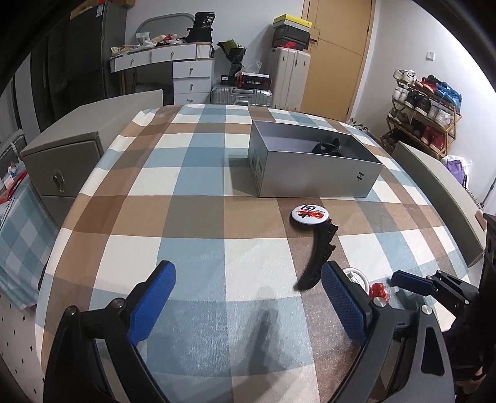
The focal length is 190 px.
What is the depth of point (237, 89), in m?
1.210
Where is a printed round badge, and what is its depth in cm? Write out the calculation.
Pixel: (308, 214)
Edge pixels: (290, 214), (329, 214)
Apparent span = 329 - 290 = 39 px
True span: about 4.4 cm
Depth = focal length * true span / apparent span = 190 * 4.4 / 39 = 21.4 cm
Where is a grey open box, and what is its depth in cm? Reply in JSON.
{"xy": [313, 164], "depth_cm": 20.5}
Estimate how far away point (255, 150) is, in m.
0.240
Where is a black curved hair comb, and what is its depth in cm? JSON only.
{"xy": [319, 257], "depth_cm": 16.9}
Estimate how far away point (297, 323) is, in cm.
13.2
